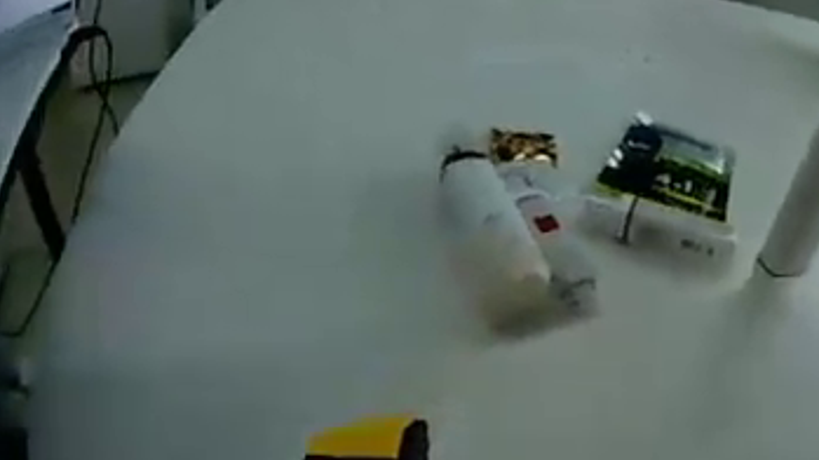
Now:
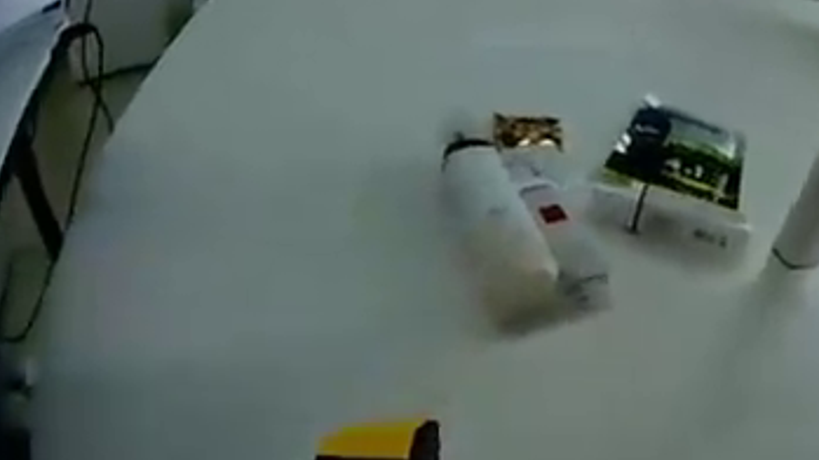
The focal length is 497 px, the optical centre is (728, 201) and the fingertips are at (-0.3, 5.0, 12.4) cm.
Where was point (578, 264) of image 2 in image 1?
[569, 268]
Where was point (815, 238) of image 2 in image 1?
[799, 247]
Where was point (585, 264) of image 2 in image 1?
[575, 268]
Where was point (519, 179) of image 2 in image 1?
[515, 189]
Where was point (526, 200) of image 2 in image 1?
[521, 209]
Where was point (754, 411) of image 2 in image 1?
[739, 414]
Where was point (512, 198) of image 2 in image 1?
[507, 206]
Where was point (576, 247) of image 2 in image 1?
[567, 252]
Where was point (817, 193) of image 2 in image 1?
[799, 204]
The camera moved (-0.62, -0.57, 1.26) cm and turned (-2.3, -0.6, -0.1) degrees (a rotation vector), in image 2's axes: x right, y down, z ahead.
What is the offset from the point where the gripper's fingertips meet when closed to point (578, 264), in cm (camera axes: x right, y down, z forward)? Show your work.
Match in image 1: (569, 268)
Lens distortion: too large to triangulate
Estimated depth: about 28.3 cm
Right of the camera: about -8.8 cm
Down from the camera: about 3.7 cm
Offset = (right, down, depth) - fingertips = (-8.8, 3.7, 28.3) - (-0.3, 5.0, 12.4) = (-8.5, -1.3, 15.9) cm
Would the fingertips close on that exact spot? no
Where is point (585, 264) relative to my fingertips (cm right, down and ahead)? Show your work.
Match in image 1: (575, 268)
Lens distortion: too large to triangulate
Estimated depth: about 28.6 cm
Right of the camera: about -8.5 cm
Down from the camera: about 3.7 cm
Offset = (right, down, depth) - fingertips = (-8.5, 3.7, 28.6) - (-0.3, 5.0, 12.4) = (-8.2, -1.3, 16.2) cm
Would the fingertips close on that exact spot? no
